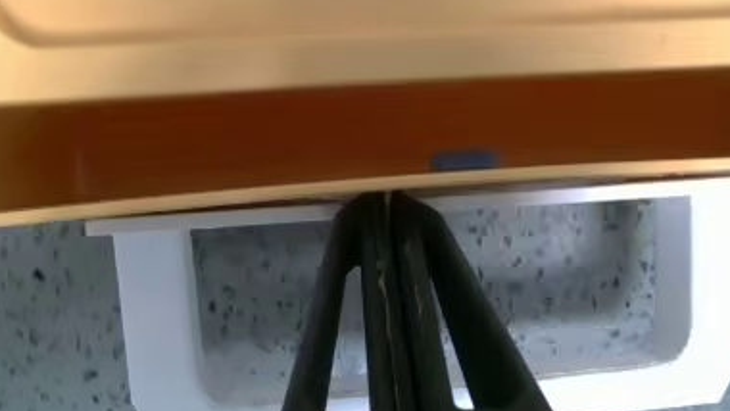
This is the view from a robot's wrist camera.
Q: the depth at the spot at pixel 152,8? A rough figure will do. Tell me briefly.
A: Somewhere near 10 cm.
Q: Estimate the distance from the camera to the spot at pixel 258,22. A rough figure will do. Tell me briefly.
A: It's 10 cm away.
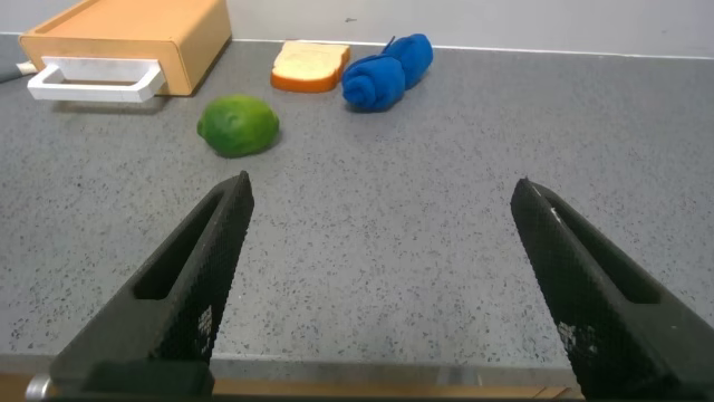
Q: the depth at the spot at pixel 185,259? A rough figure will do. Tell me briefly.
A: Somewhere near 9 cm.
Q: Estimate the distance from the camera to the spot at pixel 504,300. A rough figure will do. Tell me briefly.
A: It's 29 cm away.
